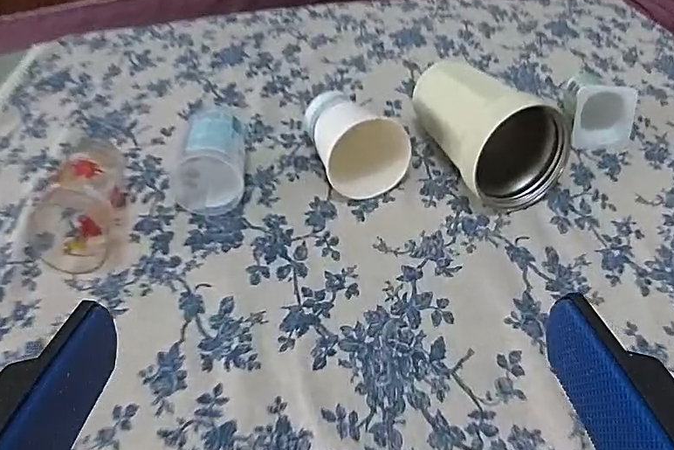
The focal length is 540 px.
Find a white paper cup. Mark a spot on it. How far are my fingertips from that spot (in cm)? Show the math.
Where the fingertips would meet: pixel (332, 290), depth ~ 13.1 cm
White paper cup: pixel (365, 150), depth ~ 41.7 cm
Forward = object depth - fingertip depth = 41.7 - 13.1 = 28.6 cm
Right of the fingertips ~ 2.5 cm
Down from the fingertips ~ -3.5 cm
Distance = sqrt(forward**2 + right**2 + down**2) = sqrt(28.6**2 + 2.5**2 + (-3.5)**2) = 28.9 cm
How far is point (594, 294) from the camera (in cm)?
33.2
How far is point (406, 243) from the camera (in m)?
0.39
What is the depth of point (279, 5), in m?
1.13
